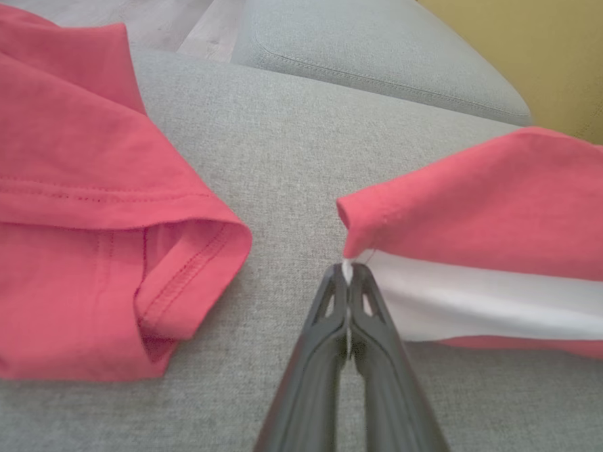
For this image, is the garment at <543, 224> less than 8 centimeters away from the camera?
no

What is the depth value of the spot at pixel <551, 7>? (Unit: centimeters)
57.7 centimeters

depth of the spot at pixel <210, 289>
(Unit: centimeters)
13.0 centimeters

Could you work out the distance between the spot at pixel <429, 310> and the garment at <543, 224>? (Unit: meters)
0.070 meters

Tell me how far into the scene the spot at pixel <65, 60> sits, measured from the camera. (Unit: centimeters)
16.3 centimeters

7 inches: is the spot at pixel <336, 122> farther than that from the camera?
yes

